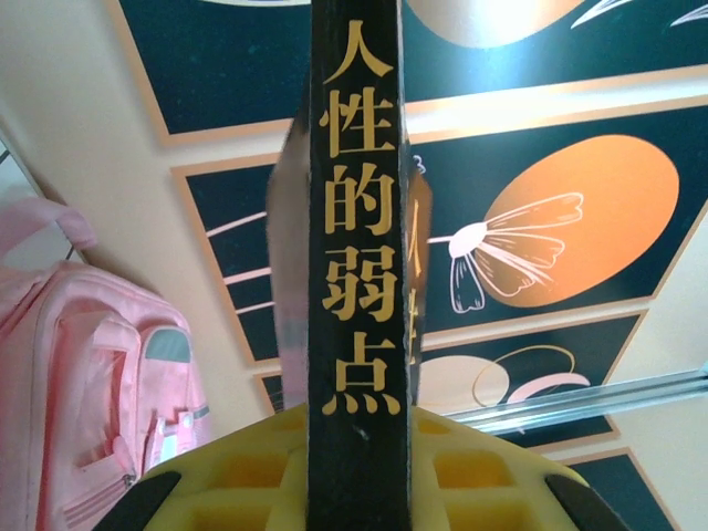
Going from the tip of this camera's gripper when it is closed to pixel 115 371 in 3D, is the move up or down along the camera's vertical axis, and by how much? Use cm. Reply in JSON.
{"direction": "down", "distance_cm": 4.6}

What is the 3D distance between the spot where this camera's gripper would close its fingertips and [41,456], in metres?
0.227

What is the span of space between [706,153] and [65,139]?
0.667 metres

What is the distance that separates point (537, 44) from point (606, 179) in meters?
0.199

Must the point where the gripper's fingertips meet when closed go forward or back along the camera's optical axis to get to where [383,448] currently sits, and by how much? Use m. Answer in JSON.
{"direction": "back", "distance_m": 0.038}

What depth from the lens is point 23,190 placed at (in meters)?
0.351

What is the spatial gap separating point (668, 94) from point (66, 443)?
594 mm

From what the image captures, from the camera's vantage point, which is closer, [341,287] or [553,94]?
[341,287]

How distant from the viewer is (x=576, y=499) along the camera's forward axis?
58 millimetres

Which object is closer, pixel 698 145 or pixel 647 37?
pixel 647 37

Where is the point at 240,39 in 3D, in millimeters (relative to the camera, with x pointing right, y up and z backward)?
(-90, 185, -351)

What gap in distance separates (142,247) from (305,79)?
0.245 meters

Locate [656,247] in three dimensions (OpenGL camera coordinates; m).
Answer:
(0.418, 0.029, -0.595)

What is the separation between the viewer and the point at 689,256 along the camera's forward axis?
618mm

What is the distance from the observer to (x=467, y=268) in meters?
0.571

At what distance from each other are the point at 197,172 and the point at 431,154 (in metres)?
0.235

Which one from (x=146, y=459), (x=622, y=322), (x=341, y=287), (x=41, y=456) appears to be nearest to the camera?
(x=341, y=287)

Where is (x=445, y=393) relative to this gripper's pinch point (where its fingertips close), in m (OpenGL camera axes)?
(0.164, -0.187, -0.680)

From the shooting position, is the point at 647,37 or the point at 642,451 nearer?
the point at 647,37

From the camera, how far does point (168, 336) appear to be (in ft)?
1.416

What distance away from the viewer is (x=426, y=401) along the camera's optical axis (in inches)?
30.83

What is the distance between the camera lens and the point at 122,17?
0.327 meters

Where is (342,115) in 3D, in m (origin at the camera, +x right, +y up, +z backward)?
(-0.001, 0.023, -0.065)

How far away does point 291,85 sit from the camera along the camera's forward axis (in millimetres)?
383

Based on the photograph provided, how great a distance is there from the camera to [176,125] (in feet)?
1.273

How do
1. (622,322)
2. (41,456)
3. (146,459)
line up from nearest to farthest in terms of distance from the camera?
(41,456) < (146,459) < (622,322)

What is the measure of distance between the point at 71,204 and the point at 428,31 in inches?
14.28
